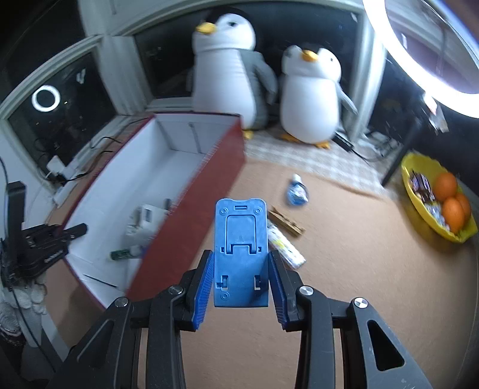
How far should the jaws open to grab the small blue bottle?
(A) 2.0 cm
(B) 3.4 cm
(B)
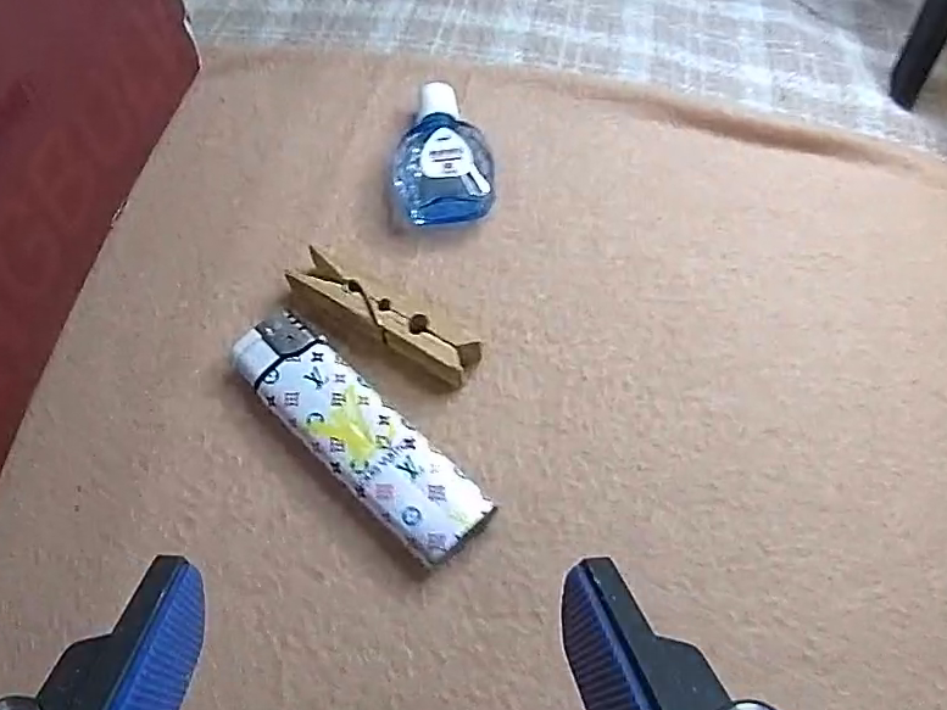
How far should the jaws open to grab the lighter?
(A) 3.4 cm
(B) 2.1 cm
(B)
